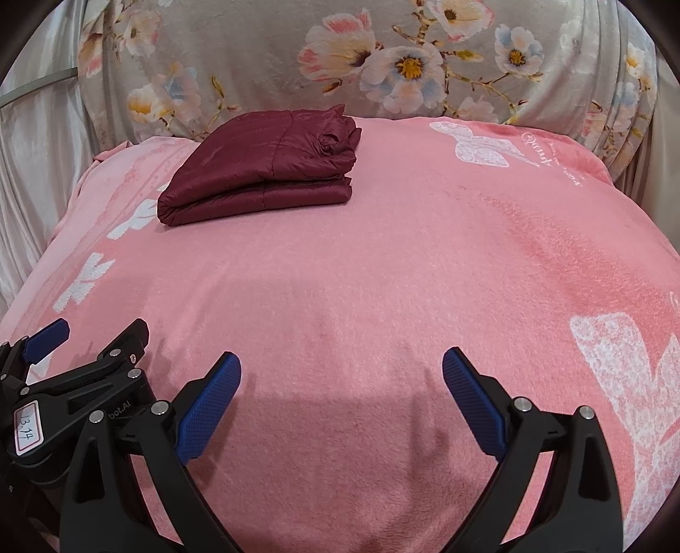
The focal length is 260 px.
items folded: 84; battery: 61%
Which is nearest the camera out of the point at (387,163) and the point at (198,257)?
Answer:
The point at (198,257)
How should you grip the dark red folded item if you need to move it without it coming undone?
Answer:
Pinch all its layers together firmly.
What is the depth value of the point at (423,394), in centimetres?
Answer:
12.6 centimetres
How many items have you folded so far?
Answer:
84 items
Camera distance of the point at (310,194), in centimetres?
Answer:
27.4 centimetres
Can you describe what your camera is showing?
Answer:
Black gripper jaws with blue pads reach over a pink blanket with white bow-like patterns, where a folded maroon item lies near a floral fabric backdrop.
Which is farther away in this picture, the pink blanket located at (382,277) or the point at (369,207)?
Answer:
The point at (369,207)
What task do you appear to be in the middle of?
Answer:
I seem to be folding or handling soft items on a bed-like surface.
